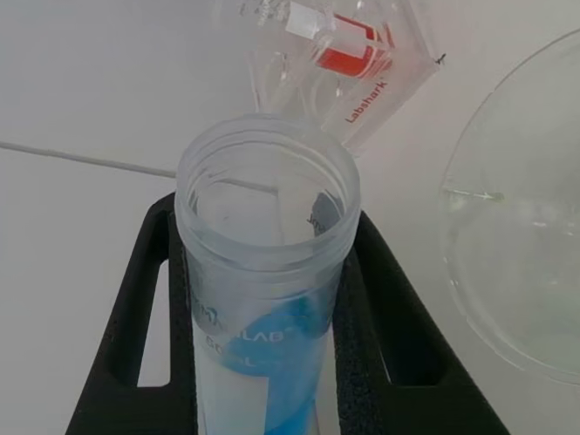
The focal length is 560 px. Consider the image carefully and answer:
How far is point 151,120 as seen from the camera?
1.482ft

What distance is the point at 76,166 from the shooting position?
39.6 centimetres

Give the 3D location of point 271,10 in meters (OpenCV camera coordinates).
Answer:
(-0.011, -0.109, 0.299)

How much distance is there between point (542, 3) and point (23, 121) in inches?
12.99

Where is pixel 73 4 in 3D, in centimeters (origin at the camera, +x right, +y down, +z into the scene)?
(-18.4, -18.1, 46.1)

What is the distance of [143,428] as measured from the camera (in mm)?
71

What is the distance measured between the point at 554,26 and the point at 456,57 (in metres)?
0.059

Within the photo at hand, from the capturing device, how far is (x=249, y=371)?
0.394ft

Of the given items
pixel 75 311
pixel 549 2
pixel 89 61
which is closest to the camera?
pixel 549 2

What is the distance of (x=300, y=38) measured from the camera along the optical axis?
1.027 ft

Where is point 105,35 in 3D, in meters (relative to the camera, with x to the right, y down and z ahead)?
(-0.157, -0.155, 0.466)

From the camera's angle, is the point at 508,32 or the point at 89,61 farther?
the point at 89,61

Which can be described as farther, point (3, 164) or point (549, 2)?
point (3, 164)

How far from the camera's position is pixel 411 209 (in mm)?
365

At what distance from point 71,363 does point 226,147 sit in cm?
26.5

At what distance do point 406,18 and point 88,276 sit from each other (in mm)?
258

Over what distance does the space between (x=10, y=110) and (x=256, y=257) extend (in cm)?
35.8

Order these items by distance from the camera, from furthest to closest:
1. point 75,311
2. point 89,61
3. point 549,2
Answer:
point 89,61 > point 75,311 > point 549,2

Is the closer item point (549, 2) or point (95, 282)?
point (549, 2)

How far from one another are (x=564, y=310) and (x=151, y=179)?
0.971 feet

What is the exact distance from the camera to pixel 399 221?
371mm

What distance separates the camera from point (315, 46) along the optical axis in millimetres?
309

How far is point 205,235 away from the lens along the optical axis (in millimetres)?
101
